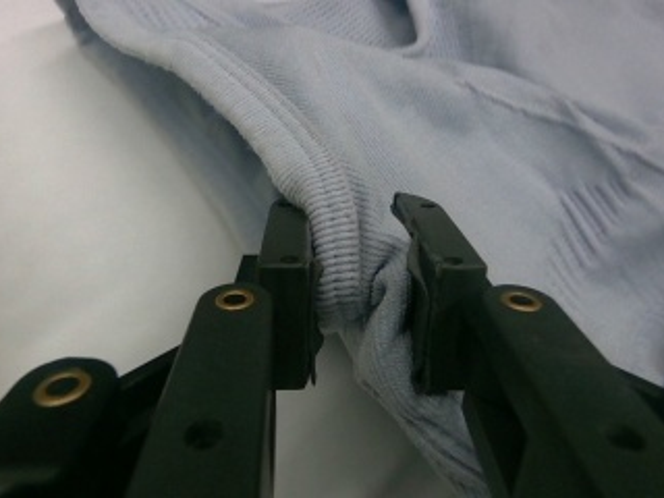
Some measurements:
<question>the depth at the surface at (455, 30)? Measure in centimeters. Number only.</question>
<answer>21.7</answer>
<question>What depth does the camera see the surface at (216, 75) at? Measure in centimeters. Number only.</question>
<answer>11.4</answer>
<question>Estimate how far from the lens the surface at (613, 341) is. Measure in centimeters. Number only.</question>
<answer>15.2</answer>
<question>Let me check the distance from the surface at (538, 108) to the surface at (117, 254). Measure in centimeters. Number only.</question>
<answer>18.4</answer>
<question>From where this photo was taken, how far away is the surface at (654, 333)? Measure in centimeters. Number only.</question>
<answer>15.4</answer>
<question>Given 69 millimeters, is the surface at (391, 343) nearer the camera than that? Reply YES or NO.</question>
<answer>NO</answer>
